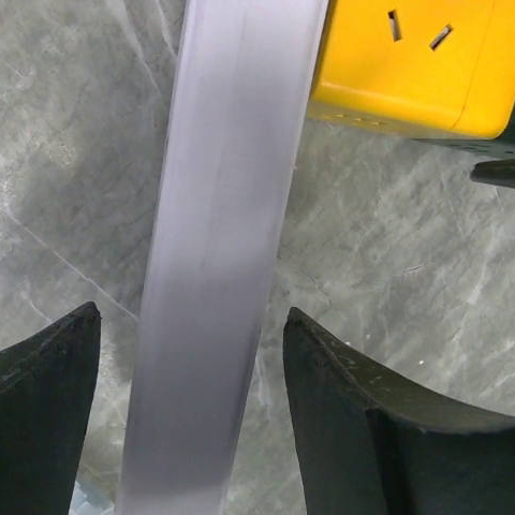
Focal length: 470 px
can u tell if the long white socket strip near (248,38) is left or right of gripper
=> Right
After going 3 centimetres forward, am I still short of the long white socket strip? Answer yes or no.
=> No
